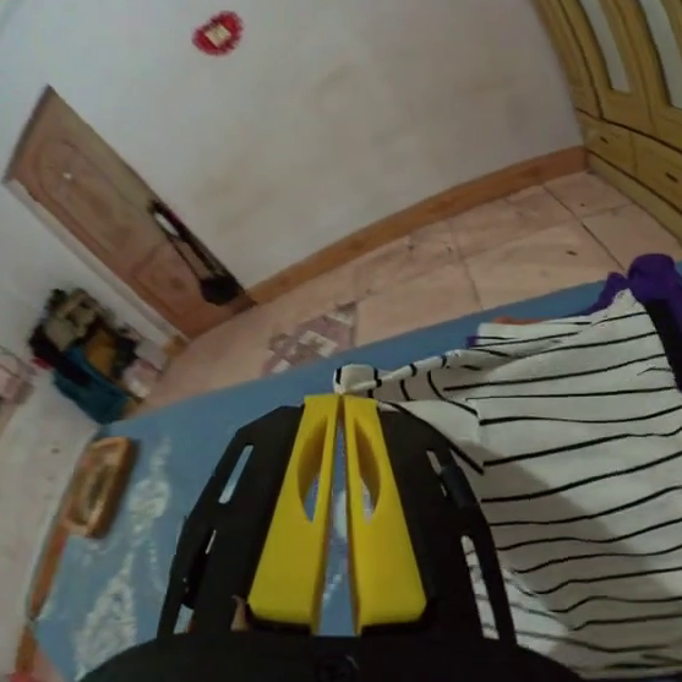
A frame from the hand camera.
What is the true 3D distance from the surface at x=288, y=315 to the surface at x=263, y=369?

approx 2.0 feet

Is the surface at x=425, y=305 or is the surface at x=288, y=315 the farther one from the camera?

I'd go with the surface at x=288, y=315.

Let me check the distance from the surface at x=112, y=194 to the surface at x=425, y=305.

About 9.7 feet, straight-line.

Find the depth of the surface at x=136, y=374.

11.8 feet, roughly.

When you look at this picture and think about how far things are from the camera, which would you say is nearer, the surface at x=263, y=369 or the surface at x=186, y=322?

The surface at x=263, y=369 is closer.

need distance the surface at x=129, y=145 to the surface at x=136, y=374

About 8.1 feet apart.

